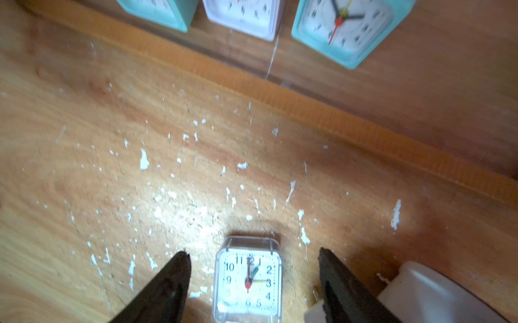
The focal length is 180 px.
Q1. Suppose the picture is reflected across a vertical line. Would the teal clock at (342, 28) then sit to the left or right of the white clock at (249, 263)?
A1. Left

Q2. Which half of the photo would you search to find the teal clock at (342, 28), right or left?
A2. Right

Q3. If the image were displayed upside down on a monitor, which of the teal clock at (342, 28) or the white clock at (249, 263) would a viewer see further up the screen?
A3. The white clock

